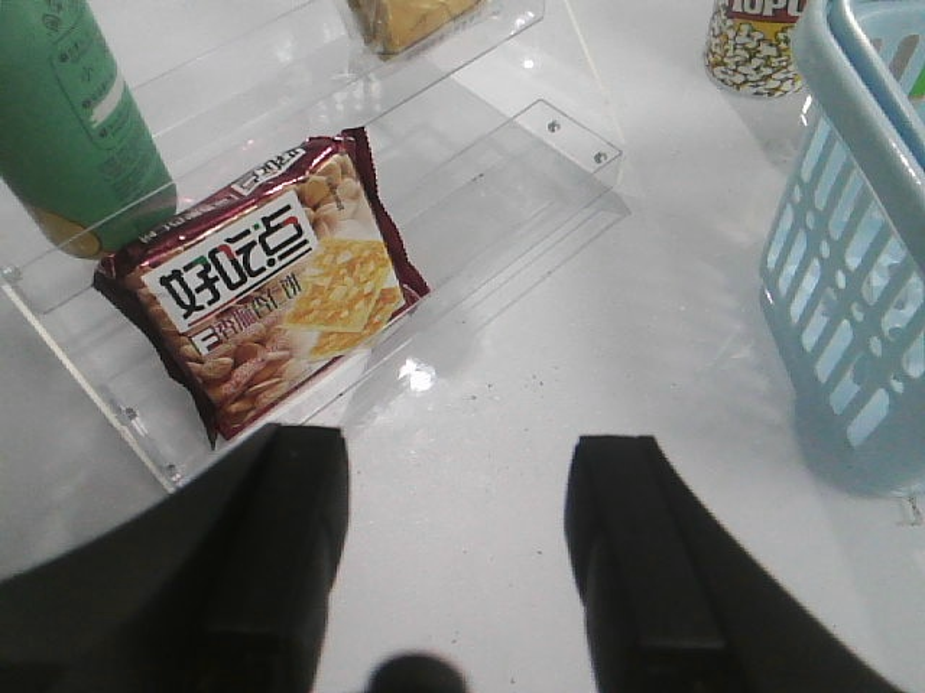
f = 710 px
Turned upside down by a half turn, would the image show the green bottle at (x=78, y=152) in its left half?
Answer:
No.
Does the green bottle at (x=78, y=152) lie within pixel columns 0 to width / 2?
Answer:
Yes.
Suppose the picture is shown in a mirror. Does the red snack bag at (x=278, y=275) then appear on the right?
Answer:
Yes.
